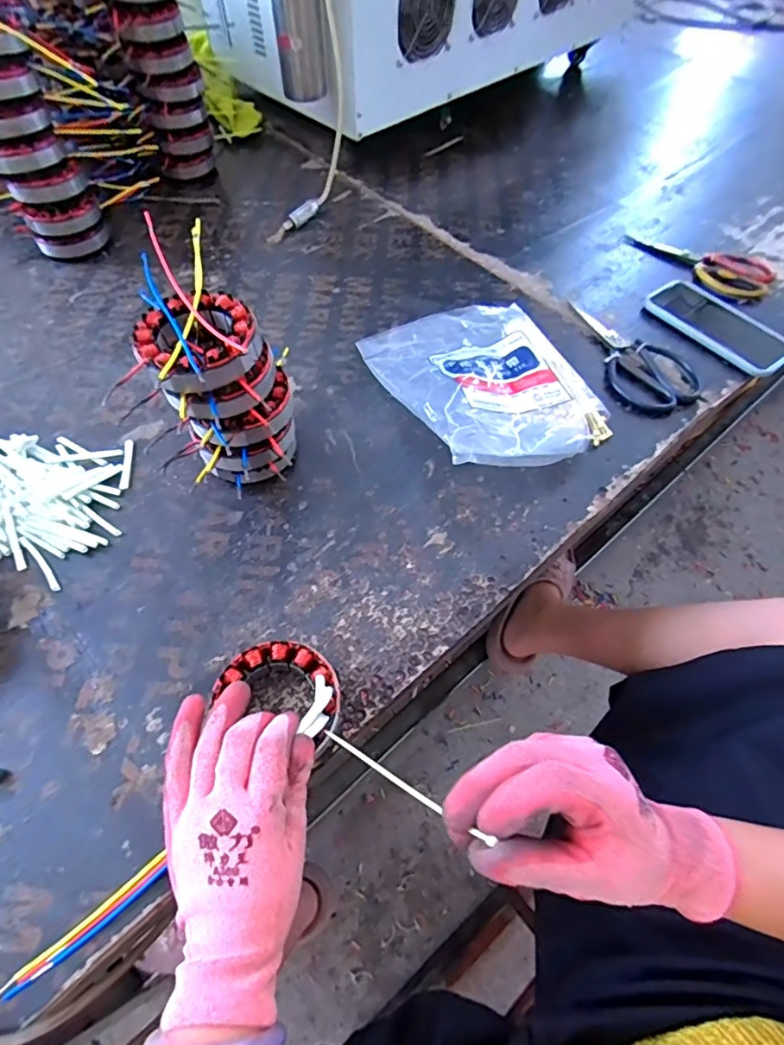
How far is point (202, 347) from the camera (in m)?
0.36
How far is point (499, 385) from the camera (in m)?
0.51
